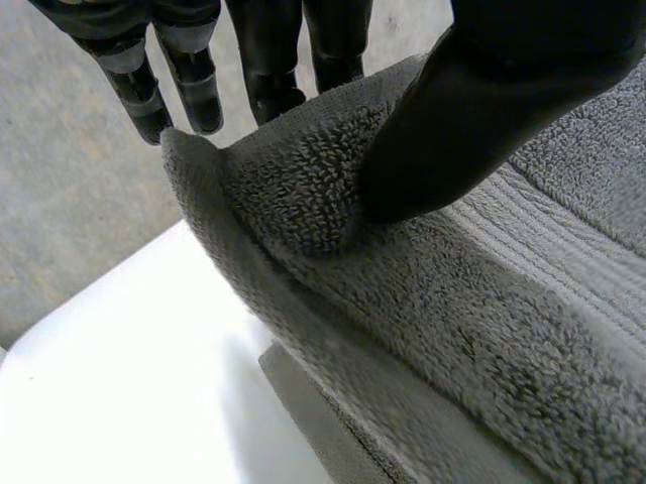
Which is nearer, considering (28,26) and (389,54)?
(28,26)

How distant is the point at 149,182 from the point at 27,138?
149mm

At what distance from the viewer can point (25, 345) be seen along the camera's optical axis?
49.7 cm

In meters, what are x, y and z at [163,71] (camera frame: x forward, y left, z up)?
(0.542, 0.222, 0.241)

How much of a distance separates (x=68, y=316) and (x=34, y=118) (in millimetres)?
252

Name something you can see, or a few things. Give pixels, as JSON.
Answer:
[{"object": "towel", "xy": [453, 333]}]

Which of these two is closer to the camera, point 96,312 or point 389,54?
point 96,312

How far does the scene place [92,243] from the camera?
553 mm

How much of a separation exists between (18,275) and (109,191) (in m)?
0.160

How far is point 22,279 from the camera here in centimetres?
52.3

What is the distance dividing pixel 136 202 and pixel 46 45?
213mm

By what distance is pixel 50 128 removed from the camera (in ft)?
1.637

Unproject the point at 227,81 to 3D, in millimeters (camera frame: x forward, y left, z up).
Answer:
(588, 144, 245)

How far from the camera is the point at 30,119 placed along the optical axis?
1.599 ft

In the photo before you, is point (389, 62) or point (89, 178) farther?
point (389, 62)

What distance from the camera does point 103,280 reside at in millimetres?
552

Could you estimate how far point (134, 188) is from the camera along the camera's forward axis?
0.562 meters

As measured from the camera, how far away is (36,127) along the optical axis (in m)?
0.492
